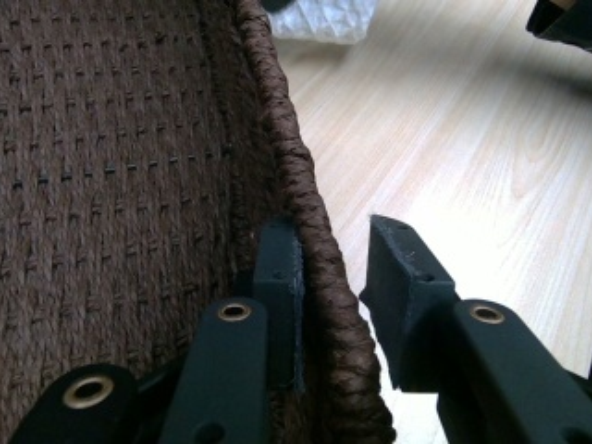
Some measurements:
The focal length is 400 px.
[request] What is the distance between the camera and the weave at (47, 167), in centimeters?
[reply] 20.5 cm
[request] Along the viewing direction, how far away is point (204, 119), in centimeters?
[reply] 22.9 cm
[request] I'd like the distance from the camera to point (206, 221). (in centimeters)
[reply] 20.4 cm
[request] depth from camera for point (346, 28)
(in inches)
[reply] 9.6 in
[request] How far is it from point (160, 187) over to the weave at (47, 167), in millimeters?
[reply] 58 mm
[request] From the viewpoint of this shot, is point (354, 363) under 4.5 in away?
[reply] yep
